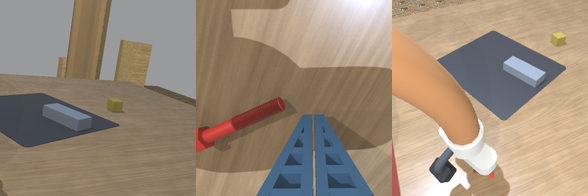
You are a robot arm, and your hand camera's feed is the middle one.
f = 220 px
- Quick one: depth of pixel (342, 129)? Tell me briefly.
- Estimated at 9.8 centimeters.
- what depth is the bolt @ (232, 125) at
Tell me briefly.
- Somewhere near 9.0 centimeters.
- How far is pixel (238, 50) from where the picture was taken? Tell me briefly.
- Somewhere near 8.2 centimeters.
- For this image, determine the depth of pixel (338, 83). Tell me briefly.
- About 8.6 centimeters.
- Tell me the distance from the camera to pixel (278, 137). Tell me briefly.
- Roughly 10.1 centimeters from the viewpoint.
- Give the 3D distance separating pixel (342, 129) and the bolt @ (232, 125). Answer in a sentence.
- It comes to 4.8 centimeters.
